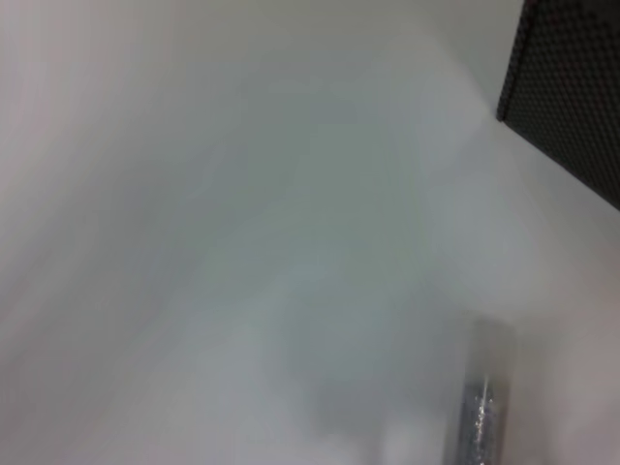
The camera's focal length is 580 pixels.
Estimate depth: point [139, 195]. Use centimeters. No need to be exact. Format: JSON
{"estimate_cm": 24}

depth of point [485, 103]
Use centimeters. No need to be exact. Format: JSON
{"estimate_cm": 21}

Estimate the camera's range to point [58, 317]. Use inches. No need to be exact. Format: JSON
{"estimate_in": 9}

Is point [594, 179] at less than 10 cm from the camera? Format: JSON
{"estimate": false}

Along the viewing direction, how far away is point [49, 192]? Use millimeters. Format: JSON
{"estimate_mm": 244}

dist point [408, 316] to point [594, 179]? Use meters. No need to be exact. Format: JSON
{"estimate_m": 0.08}

